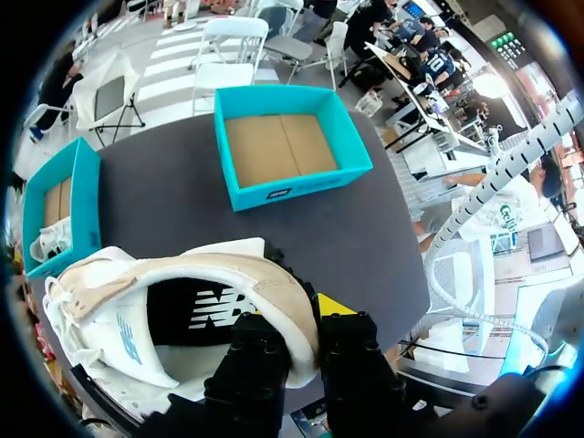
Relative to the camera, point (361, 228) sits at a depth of 0.62 m.
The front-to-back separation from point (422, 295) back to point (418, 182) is 1.48 m.
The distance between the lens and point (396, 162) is 2.04 m.
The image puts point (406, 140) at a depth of 1.92 m.
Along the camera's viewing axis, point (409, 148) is 2.00 m out.
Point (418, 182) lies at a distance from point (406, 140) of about 0.59 m.
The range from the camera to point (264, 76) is 1.54 m.
